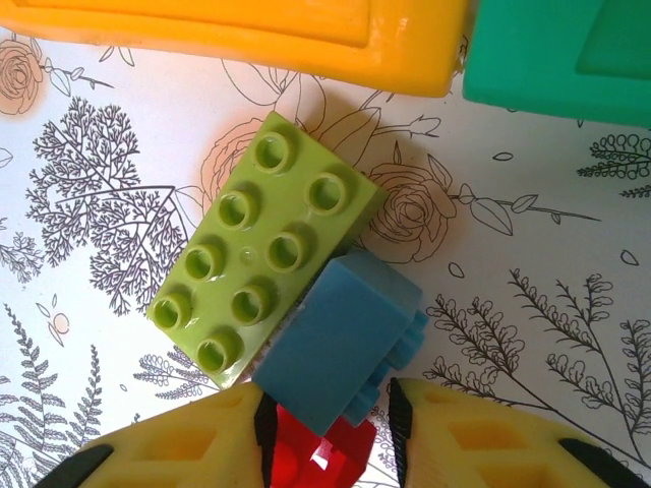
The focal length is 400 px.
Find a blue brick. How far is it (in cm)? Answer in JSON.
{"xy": [337, 346], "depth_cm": 8.0}
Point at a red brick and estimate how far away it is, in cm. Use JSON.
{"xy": [306, 458], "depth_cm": 9.4}
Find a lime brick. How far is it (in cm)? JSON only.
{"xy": [260, 254], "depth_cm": 9.4}
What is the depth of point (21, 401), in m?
0.148
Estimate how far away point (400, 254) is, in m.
0.104
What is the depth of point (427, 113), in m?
0.101
